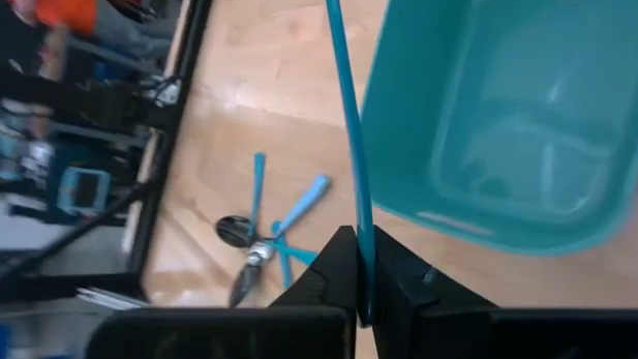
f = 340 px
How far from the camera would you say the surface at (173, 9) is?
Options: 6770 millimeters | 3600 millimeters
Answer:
3600 millimeters
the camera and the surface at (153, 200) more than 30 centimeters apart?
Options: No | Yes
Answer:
Yes
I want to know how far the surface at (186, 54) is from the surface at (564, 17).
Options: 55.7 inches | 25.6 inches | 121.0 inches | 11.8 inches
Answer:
25.6 inches
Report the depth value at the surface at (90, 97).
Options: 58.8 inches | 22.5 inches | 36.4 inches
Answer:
22.5 inches
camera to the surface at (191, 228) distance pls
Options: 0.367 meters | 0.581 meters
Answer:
0.581 meters
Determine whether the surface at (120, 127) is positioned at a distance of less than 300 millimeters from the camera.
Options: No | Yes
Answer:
No
